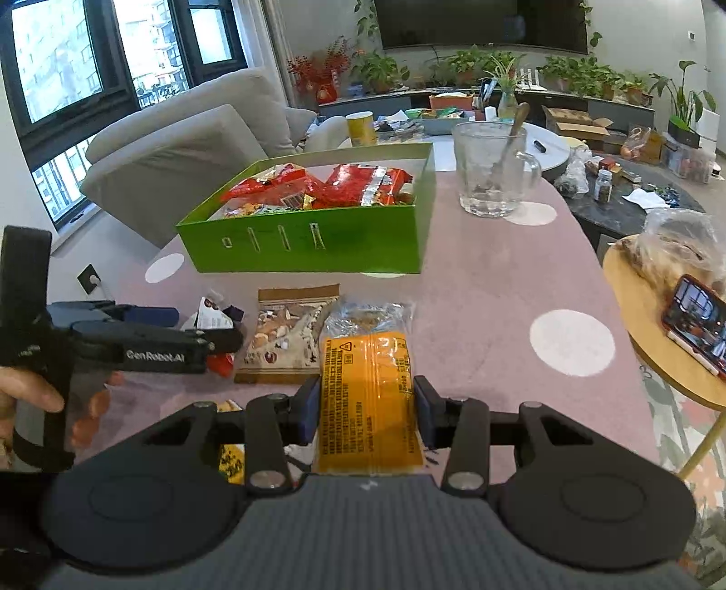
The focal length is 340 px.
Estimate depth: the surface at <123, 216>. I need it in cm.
78.8 cm

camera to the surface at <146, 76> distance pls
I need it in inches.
47.2 in

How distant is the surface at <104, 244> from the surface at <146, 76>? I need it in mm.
993 mm

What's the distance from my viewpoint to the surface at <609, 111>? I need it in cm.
175.0 cm

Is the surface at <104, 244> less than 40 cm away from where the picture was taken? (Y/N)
N

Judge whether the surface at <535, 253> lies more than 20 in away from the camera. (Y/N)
N

